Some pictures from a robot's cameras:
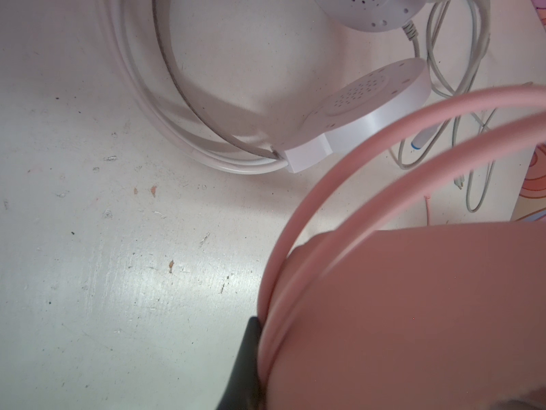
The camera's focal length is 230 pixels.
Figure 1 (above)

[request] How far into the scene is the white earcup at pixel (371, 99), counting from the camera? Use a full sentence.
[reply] In this image, the depth of the white earcup at pixel (371, 99) is roughly 16.7 centimetres.
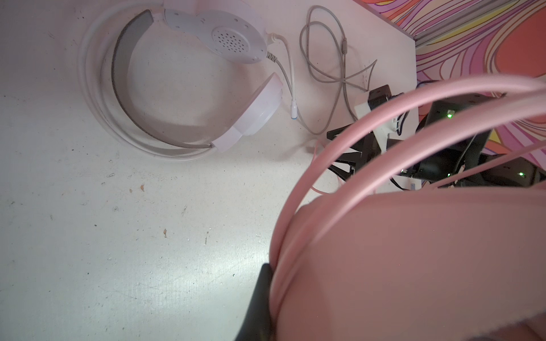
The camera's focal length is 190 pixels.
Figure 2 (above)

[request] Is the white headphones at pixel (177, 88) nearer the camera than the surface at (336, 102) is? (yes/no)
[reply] Yes
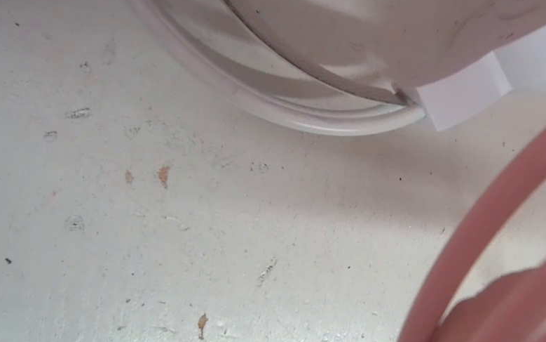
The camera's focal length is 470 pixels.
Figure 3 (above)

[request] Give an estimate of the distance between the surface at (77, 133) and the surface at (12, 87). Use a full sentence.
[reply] Going straight from the surface at (77, 133) to the surface at (12, 87) covers 2.3 centimetres.
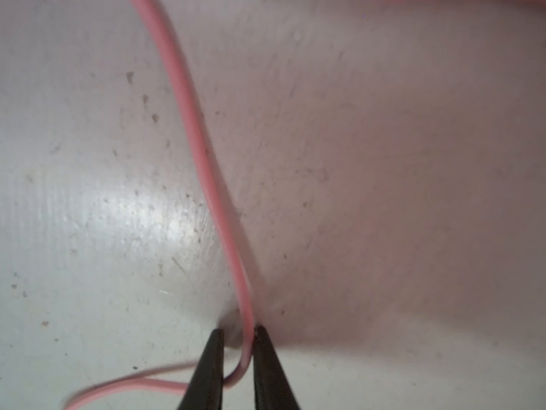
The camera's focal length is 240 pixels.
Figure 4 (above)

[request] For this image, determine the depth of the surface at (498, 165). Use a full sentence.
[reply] Seen from the camera, the surface at (498, 165) lies at a depth of 7.2 centimetres.
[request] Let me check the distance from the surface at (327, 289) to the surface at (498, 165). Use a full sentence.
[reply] The distance of the surface at (327, 289) from the surface at (498, 165) is about 5.7 centimetres.
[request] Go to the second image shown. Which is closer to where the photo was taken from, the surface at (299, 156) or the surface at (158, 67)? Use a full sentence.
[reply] Out of the surface at (299, 156) and the surface at (158, 67), closest to the camera is the surface at (158, 67).
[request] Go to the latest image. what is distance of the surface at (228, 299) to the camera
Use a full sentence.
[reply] The distance from the camera to the surface at (228, 299) comes out to 8.9 centimetres.
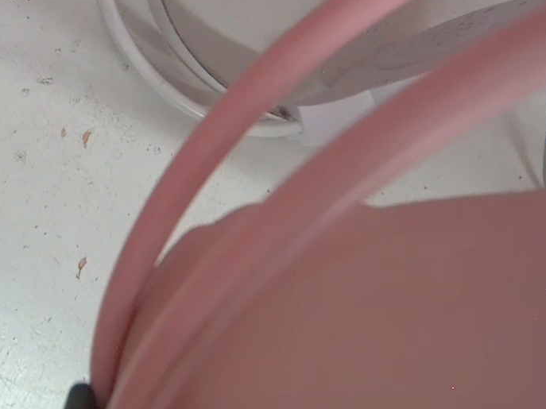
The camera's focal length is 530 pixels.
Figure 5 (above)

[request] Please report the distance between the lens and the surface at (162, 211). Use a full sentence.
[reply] Relative to the camera, the surface at (162, 211) sits at a depth of 8.3 centimetres.
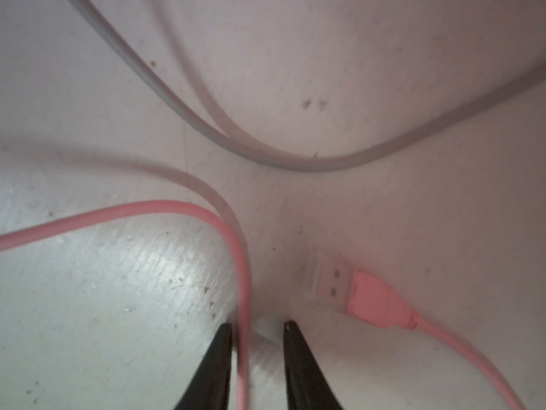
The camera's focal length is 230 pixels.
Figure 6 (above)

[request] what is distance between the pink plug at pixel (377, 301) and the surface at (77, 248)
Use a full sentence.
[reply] A straight line from the pink plug at pixel (377, 301) to the surface at (77, 248) would be 12.1 centimetres long.
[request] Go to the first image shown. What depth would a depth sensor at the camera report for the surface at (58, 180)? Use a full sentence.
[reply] In camera coordinates, the surface at (58, 180) has a depth of 14.7 centimetres.
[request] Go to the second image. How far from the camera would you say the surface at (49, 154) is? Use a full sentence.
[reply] The surface at (49, 154) sits 20.4 centimetres from the camera.
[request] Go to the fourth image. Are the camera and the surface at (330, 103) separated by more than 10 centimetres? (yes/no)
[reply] No
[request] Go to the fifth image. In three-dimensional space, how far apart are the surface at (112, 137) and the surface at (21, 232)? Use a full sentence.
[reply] The real-world distance between the surface at (112, 137) and the surface at (21, 232) is approximately 6.6 centimetres.
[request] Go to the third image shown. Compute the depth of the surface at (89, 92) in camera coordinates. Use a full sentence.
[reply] The distance between the lens and the surface at (89, 92) is 19.9 centimetres.
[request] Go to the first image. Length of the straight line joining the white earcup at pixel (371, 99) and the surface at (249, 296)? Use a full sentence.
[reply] The vector from the white earcup at pixel (371, 99) to the surface at (249, 296) has a length of 20.6 centimetres.
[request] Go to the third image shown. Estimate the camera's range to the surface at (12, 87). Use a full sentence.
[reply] From where the picture was taken, the surface at (12, 87) is about 19.3 centimetres away.
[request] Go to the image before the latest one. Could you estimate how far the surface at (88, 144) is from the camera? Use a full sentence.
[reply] The surface at (88, 144) sits 26.5 centimetres from the camera.
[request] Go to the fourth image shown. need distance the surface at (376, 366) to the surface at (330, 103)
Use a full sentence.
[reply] The vector from the surface at (376, 366) to the surface at (330, 103) has a length of 9.4 centimetres.
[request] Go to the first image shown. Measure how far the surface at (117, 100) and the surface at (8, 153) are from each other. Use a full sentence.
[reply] The direct distance between the surface at (117, 100) and the surface at (8, 153) works out to 6.9 centimetres.
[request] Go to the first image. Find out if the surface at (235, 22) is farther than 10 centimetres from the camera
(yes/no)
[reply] Yes
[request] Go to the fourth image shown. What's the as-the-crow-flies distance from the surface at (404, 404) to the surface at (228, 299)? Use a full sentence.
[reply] The real-world distance between the surface at (404, 404) and the surface at (228, 299) is approximately 8.5 centimetres.
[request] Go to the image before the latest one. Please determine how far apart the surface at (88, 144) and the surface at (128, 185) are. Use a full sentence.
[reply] The distance from the surface at (88, 144) to the surface at (128, 185) is 3.1 centimetres.
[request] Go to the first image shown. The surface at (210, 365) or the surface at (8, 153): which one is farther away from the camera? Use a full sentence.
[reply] Checking the surface at (210, 365) against the surface at (8, 153), the farther from the camera turns out to be the surface at (210, 365).
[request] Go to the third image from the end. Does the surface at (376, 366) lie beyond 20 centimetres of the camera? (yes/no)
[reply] No
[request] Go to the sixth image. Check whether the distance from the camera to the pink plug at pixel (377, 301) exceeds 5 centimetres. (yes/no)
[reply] Yes
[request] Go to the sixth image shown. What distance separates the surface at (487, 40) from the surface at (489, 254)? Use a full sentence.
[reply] The straight-line distance between the surface at (487, 40) and the surface at (489, 254) is 7.0 centimetres.
